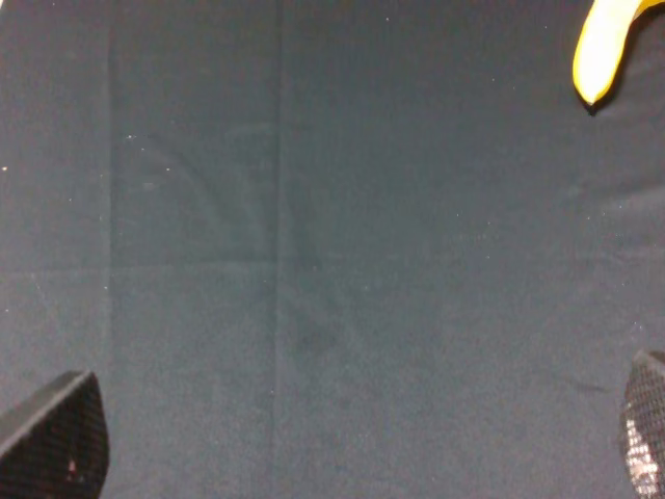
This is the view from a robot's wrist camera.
i need the depth for the surface at (290, 86)
=> About 47.9 centimeters
i need the depth for the surface at (123, 178)
=> About 43.0 centimeters
i need the depth for the surface at (389, 236)
=> About 40.7 centimeters
i need the depth for the surface at (663, 448)
=> About 10.2 centimeters
i need the depth for the surface at (565, 282)
=> About 39.1 centimeters
i need the depth for the surface at (232, 192)
=> About 42.4 centimeters
Find the depth of the surface at (567, 447).
=> About 33.9 centimeters
What distance is there between the surface at (123, 178) and the surface at (565, 282)?
=> About 29.5 centimeters
